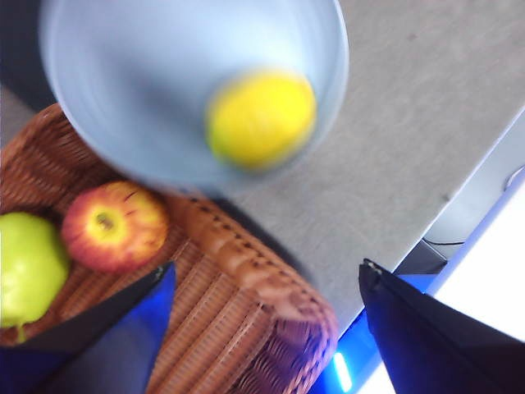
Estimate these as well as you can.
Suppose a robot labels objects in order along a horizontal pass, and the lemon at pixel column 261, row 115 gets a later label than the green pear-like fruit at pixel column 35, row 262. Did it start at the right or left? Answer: left
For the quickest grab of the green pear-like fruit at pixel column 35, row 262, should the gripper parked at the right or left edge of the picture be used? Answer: left
